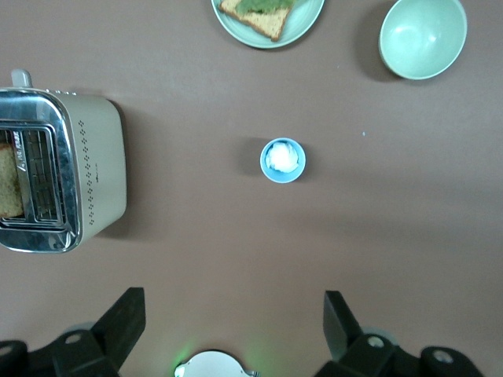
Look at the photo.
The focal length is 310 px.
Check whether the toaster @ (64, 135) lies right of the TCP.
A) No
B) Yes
A
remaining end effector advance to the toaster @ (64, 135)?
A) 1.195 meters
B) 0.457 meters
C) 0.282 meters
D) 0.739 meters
C
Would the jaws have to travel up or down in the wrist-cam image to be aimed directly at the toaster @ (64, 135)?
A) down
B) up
B
